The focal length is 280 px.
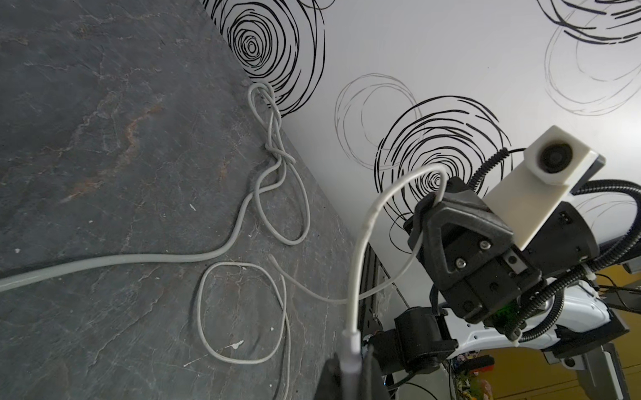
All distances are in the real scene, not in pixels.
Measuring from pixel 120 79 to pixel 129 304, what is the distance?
234mm

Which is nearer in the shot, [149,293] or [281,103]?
[149,293]

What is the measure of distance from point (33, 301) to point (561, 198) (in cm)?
36.1

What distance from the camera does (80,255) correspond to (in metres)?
0.23

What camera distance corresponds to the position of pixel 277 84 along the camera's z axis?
0.66 m

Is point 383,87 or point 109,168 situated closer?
point 109,168

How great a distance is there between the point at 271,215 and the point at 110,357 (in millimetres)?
259

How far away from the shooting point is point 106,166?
0.912 ft

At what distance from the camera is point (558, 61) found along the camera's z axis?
51.3cm

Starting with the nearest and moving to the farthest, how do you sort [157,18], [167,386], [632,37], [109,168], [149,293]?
[167,386]
[149,293]
[109,168]
[157,18]
[632,37]

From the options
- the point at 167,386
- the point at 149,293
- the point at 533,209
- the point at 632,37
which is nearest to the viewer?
the point at 533,209

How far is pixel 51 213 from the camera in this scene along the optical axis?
0.749ft

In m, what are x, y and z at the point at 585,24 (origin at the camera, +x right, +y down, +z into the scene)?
(0.497, -0.308, 0.486)

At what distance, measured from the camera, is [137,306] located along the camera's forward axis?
243 millimetres

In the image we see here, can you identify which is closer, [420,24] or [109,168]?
[109,168]

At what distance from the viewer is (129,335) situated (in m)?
0.23

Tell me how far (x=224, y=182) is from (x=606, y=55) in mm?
723

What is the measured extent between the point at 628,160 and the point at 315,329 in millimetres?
725

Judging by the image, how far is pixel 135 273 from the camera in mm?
253

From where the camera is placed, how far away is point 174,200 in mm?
319

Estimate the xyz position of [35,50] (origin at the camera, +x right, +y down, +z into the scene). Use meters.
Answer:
(-0.246, -0.123, 0.278)

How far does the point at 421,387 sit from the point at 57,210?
705mm

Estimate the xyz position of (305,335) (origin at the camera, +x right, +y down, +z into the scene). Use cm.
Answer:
(-1.8, 17.8, 38.8)
